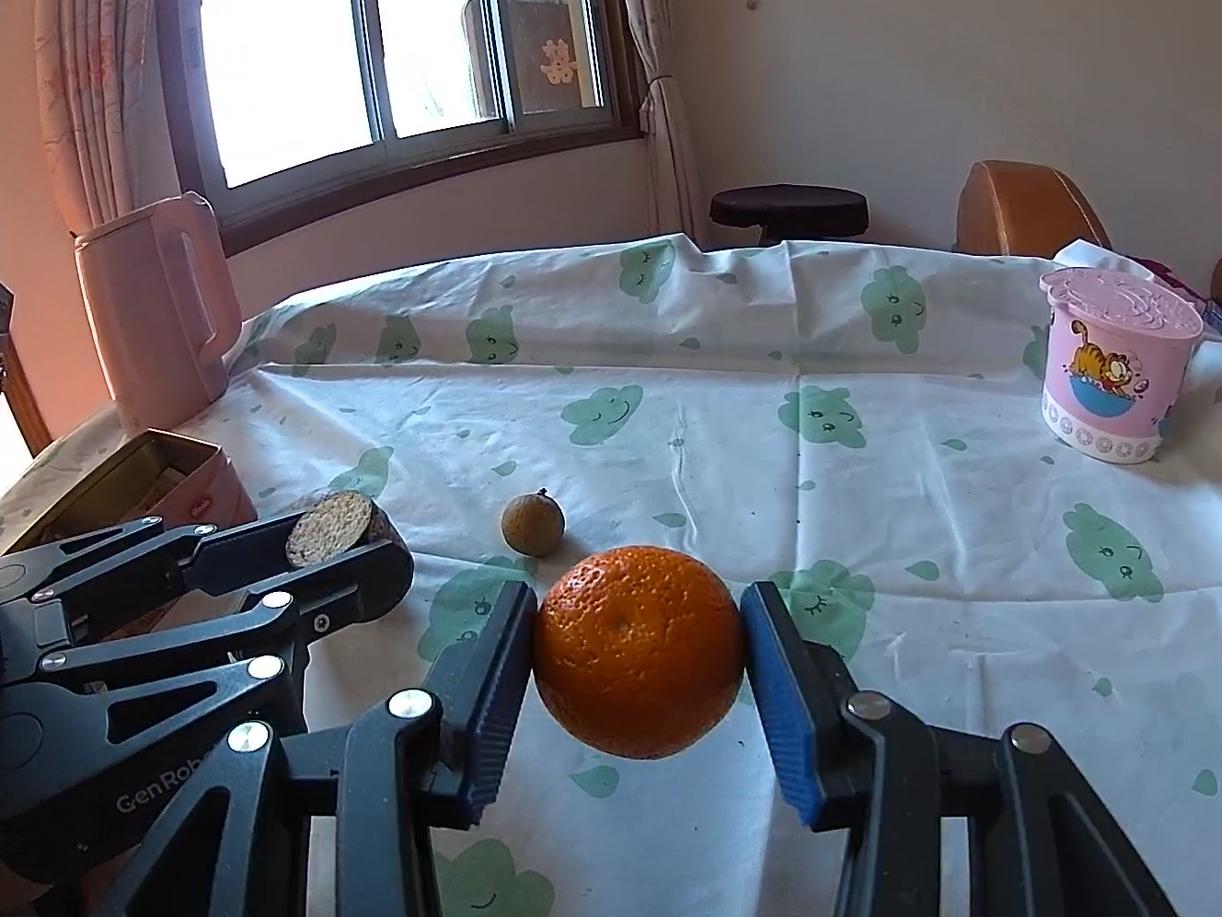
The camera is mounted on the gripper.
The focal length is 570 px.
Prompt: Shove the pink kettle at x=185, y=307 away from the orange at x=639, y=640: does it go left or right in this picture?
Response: left

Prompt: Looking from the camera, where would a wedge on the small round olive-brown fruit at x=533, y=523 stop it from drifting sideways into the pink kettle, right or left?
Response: left

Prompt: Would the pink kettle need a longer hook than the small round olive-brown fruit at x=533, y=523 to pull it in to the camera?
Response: yes

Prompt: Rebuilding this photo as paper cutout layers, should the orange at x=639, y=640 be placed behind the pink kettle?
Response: no

